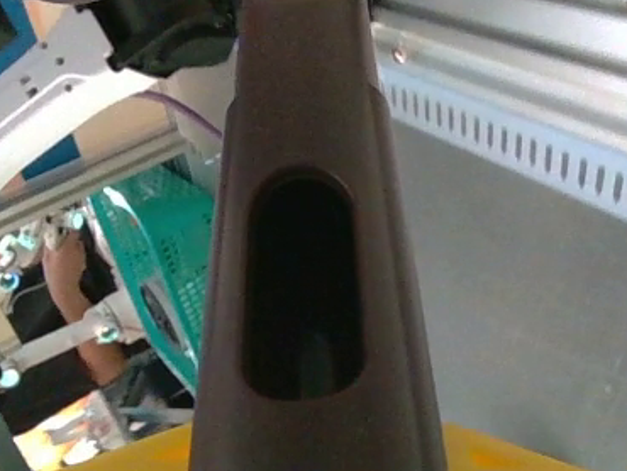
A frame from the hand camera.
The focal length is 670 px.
- From the camera's point of view, is point column 246, row 63 or point column 21, row 114 farther away?
= point column 21, row 114
- Which one is farther, camera-wise: point column 133, row 61 or point column 526, row 468?
= point column 133, row 61
- How far back from the lens is point column 521, row 17? I need it in cm. A rough figure will do. Number only.
= 36
- What's the depth to point column 599, row 390? I need it in cm. A rough figure will do. Number only.
= 45
- Compute the norm of the vector from point column 246, row 63 to point column 21, row 114. I need it in cm. A rough figure will do. Number only.
= 41
- distance from camera to point column 185, row 456? I need it in cm. A rough figure will do. Number only.
= 8
